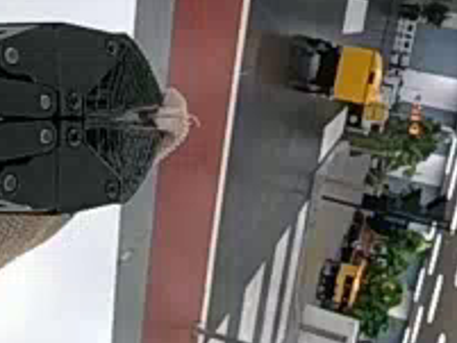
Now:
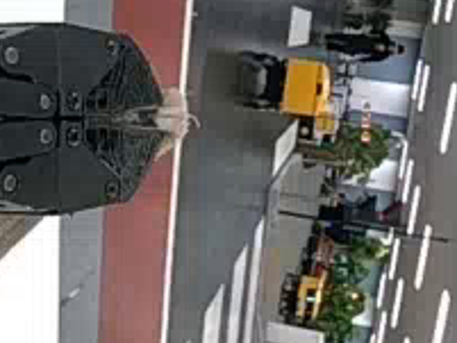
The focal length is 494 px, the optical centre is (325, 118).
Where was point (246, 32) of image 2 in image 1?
[302, 17]
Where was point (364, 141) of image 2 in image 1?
[413, 134]
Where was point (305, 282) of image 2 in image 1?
[344, 269]
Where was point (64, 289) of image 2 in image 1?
[120, 250]
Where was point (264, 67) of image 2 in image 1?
[318, 52]
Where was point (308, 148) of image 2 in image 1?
[355, 136]
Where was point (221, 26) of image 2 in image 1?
[278, 9]
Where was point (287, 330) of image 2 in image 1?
[323, 314]
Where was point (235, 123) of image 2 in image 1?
[285, 106]
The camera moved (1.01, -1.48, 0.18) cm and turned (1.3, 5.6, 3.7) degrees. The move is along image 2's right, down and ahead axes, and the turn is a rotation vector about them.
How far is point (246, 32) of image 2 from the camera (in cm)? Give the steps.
Match in image 1: (302, 17)
Lens distortion: small
Without the rotation = (302, 17) rotated by (-1.3, -5.6, -3.7) degrees = (247, 31)
Parallax in x = 247 - 246 = 1 px, too small to triangulate
Depth ≈ 448.1 cm
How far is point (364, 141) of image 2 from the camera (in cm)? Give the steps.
Match in image 1: (413, 134)
Lens distortion: small
Without the rotation = (413, 134) rotated by (-1.3, -5.6, -3.7) degrees = (365, 141)
Parallax in x = 365 - 364 = 1 px, too small to triangulate
Depth ≈ 947.1 cm
